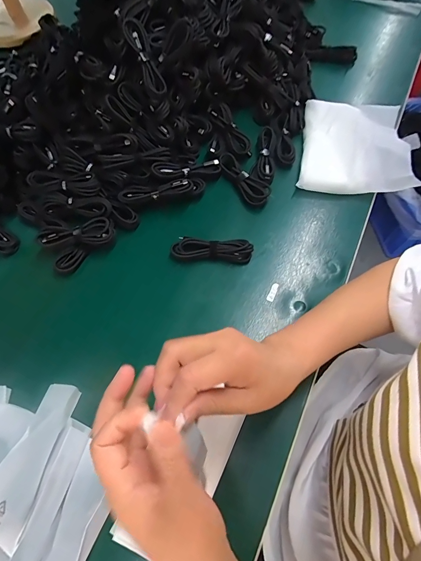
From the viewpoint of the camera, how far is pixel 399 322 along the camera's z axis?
33.4 cm

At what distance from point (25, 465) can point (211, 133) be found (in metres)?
0.543

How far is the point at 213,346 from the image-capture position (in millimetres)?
244

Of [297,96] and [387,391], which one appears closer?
[387,391]

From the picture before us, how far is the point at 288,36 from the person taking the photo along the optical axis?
594 millimetres

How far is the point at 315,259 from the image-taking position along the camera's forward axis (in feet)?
1.502

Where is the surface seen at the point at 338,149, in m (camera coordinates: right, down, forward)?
(0.193, -0.199, 0.479)

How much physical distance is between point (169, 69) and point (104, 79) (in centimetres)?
10.2

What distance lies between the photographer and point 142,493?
20.4 cm

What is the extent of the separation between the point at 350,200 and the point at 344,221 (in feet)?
0.147

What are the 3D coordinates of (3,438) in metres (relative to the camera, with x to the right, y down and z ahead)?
(-0.232, 0.178, 0.348)

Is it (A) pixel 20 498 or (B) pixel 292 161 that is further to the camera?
(B) pixel 292 161

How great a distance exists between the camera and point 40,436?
0.348 meters

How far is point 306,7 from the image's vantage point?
2.562 ft

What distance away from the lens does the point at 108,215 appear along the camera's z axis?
47.4cm

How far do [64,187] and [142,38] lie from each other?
252mm

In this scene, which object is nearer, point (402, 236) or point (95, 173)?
point (95, 173)

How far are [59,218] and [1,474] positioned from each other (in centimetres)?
34.2

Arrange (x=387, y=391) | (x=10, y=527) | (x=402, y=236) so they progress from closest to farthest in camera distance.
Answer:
(x=387, y=391) < (x=10, y=527) < (x=402, y=236)

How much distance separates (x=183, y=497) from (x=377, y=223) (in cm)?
134.0

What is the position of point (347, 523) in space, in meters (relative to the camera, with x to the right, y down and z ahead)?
(0.122, 0.217, 0.289)

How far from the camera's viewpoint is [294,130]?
1.798 feet

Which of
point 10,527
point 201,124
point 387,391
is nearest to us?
point 387,391
